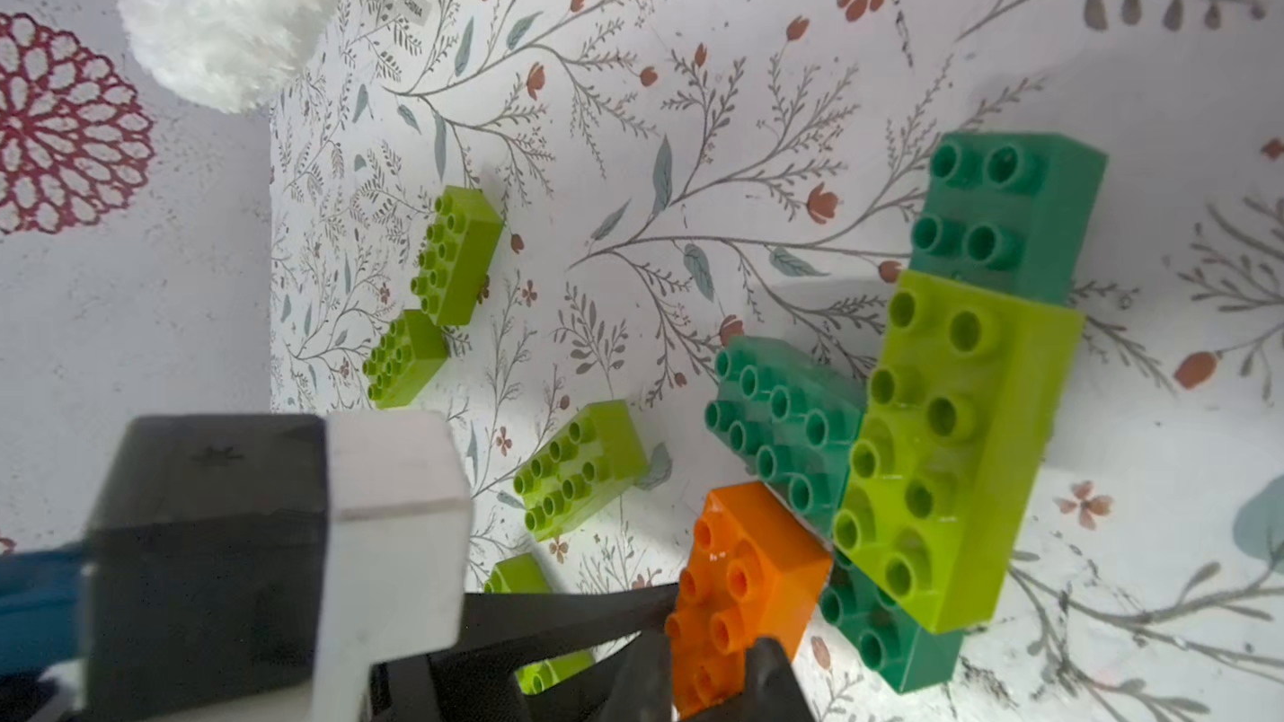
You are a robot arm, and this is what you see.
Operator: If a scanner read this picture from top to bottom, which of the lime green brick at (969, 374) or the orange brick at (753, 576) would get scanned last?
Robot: the orange brick
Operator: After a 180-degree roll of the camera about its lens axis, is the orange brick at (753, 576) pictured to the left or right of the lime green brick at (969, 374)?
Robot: right
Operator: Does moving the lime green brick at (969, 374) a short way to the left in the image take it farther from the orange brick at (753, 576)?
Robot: no
